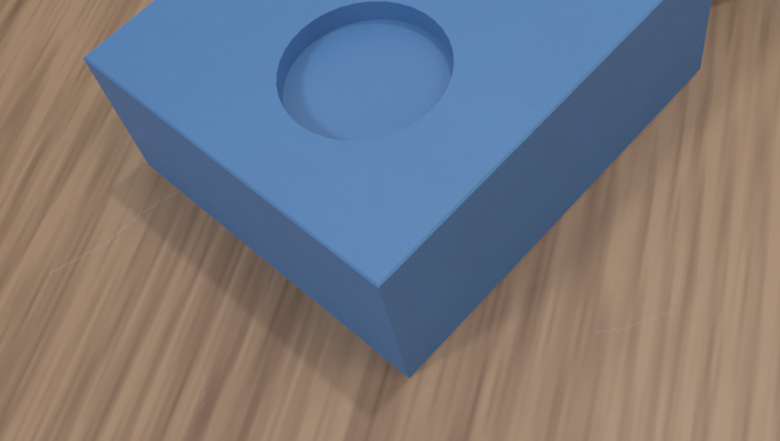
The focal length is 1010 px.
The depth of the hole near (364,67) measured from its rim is 0.6 centimeters.
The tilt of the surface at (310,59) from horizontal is 0 degrees.
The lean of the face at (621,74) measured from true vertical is 0 degrees.
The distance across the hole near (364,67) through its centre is 4.0 centimeters.
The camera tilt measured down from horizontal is 57 degrees.
